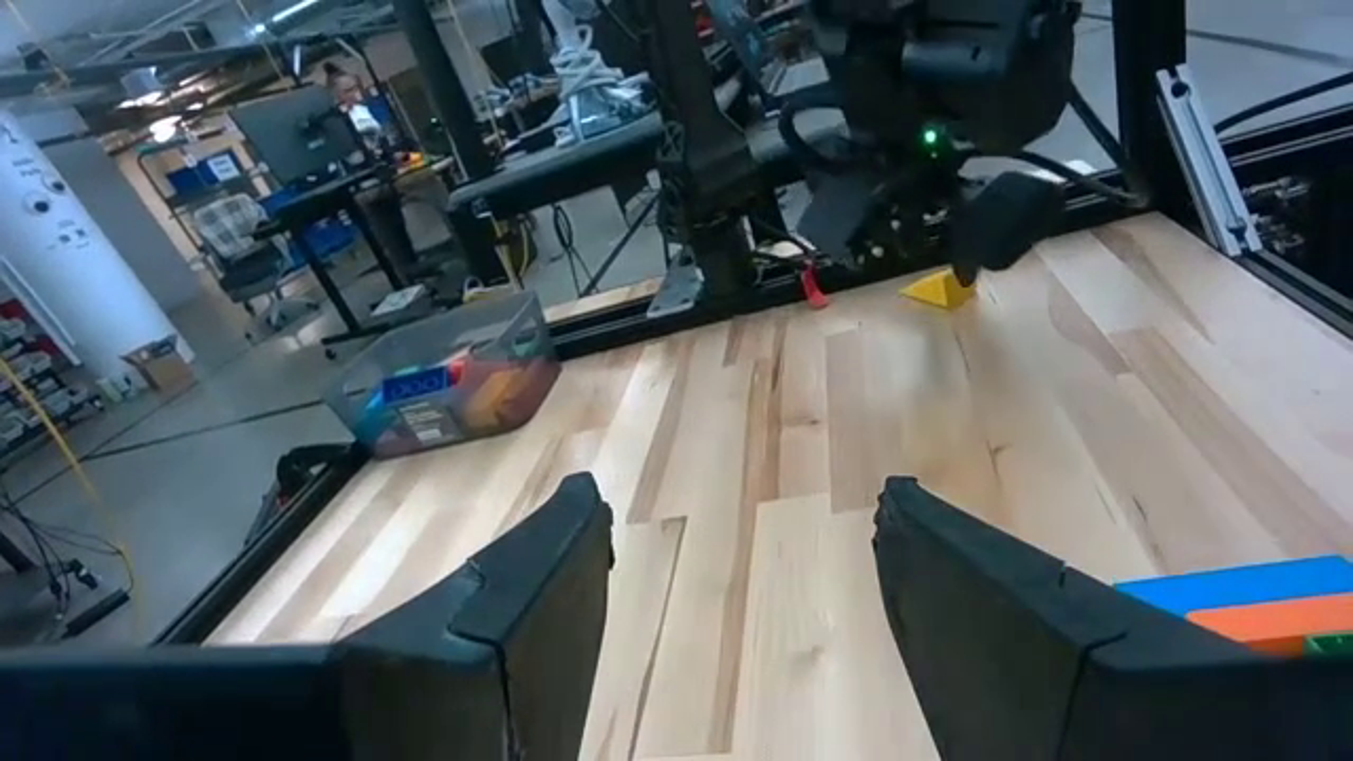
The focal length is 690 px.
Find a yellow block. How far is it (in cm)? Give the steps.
Location: (937, 288)
Edge pixels: (918, 280), (970, 297)
Span in pixels = sqrt((970 - 918)^2 + (297 - 280)^2) = 55 px
Physical span: about 4.6 cm
Distance from the camera = focal length * physical span / span in pixels = 690 * 4.6 / 55 = 57.7 cm
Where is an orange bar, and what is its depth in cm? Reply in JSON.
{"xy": [1271, 624], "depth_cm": 22.4}
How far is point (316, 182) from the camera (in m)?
3.919
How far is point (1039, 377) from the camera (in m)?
0.415
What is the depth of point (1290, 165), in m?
0.524
